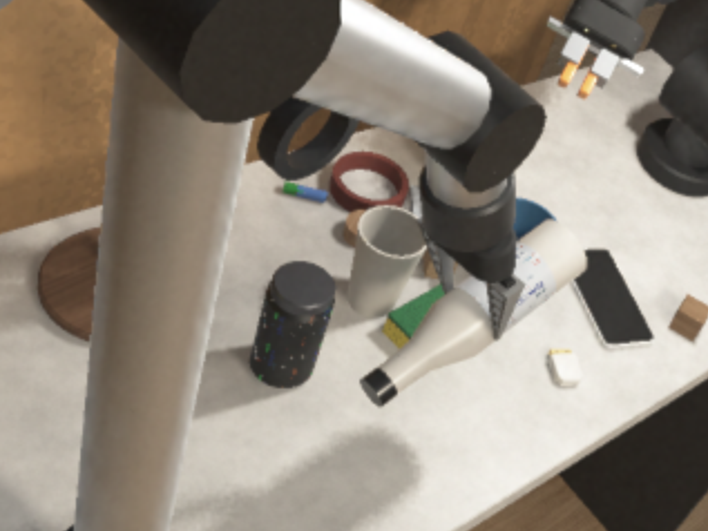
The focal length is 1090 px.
depth reading for the bottle seen at (470, 313) (mm) ... 944
viewer distance to the jar seen at (293, 324) (mm) ... 1050
the phone seen at (610, 304) observed depth (mm) ... 1296
farther of point (32, 402) and point (316, 250) ... point (316, 250)
the cup seen at (383, 271) ↔ point (289, 275) distance (mm) ... 127
estimated 3D distance, the jar seen at (293, 324) to the bottle seen at (470, 313) (mm) ... 187
depth to the cup seen at (383, 271) (mm) ... 1148
point (61, 244) to the phone seen at (610, 304) dist (mm) ... 611
